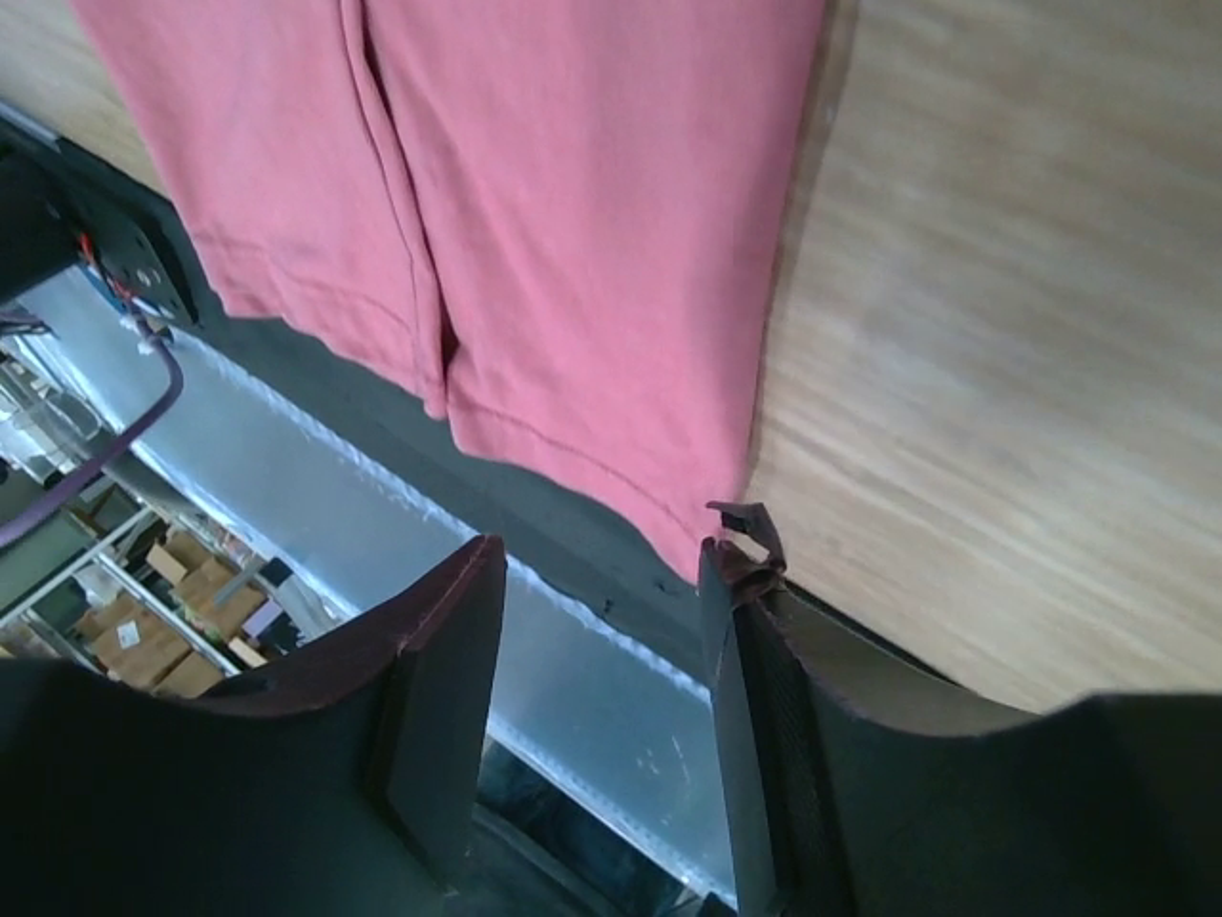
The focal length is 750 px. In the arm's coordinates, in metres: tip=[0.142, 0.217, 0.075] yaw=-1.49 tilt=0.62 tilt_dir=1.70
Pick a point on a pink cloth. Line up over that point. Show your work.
Pink cloth: at (516, 205)
Spot straight below the gripper: (755, 366)
Error right in the image ≈ -0.075 m
Error up in the image ≈ 0.016 m
Image right, in the arm's axes = (cos(yaw), sin(yaw)) = (cos(-1.49), sin(-1.49)) = (0.081, -0.997)
Image up, in the arm's axes = (-sin(yaw), cos(yaw)) = (0.997, 0.081)
Move = error right × image right + error up × image up = -0.075 × (0.081, -0.997) + 0.016 × (0.997, 0.081) = (0.010, 0.076) m
New position = tip + move = (0.142, 0.217) + (0.010, 0.076) = (0.152, 0.293) m
Length of the move = √(0.010² + 0.076²) = 0.077 m
Already lined up (within 0.02 m)? 0.077 ≥ 0.02, so no
